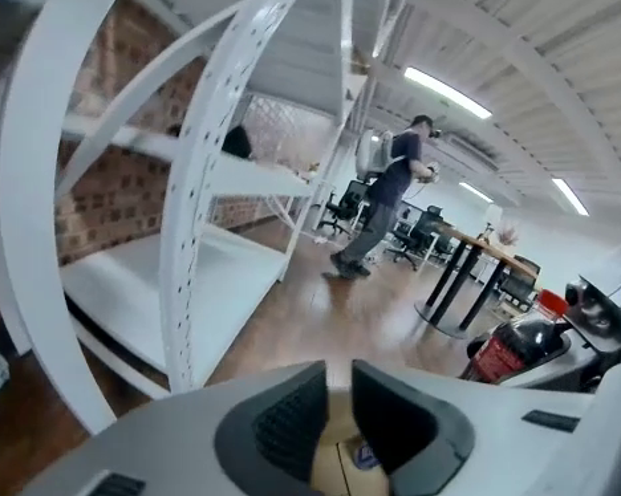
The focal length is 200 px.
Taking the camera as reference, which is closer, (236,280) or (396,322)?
(236,280)

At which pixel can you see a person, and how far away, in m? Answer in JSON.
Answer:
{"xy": [381, 190], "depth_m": 1.440}

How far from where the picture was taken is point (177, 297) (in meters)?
0.229

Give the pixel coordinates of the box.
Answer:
[348,482]

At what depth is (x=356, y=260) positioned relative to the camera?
1.669 m

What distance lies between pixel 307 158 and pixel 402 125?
93.18 inches

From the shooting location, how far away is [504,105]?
1.613m

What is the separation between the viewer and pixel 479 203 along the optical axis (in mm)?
3702

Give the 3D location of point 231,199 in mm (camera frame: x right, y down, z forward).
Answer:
(-594, -361, 1464)

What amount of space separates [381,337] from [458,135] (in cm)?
407.0

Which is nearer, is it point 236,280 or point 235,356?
point 235,356

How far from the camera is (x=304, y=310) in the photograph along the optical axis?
3.390 ft

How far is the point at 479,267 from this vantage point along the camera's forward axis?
4133 mm

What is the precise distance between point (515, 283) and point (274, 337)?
10.248 ft

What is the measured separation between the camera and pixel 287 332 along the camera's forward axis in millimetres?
836

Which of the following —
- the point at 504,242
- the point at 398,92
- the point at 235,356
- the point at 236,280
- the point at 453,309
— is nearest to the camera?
the point at 235,356

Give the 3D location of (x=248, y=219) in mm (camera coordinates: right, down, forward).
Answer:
(-592, -273, 1904)

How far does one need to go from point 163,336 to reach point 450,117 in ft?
13.054

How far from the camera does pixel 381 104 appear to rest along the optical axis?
11.063ft
